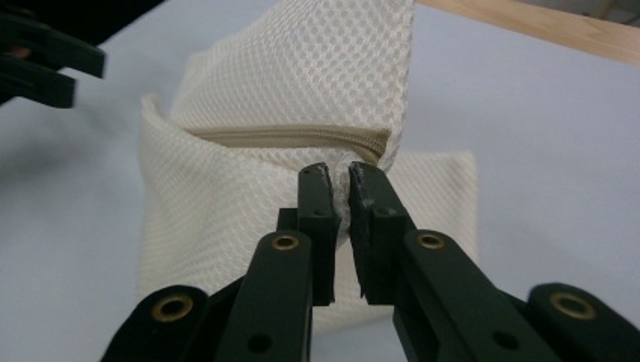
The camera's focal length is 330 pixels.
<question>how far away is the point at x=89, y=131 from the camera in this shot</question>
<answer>about 326mm</answer>
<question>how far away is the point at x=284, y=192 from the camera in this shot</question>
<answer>about 143mm</answer>
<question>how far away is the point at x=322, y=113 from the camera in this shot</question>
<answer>about 152mm</answer>
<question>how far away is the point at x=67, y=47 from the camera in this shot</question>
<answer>about 254mm</answer>
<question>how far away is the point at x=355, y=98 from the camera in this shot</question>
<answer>about 147mm</answer>
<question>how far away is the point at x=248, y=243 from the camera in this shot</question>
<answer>about 150mm</answer>
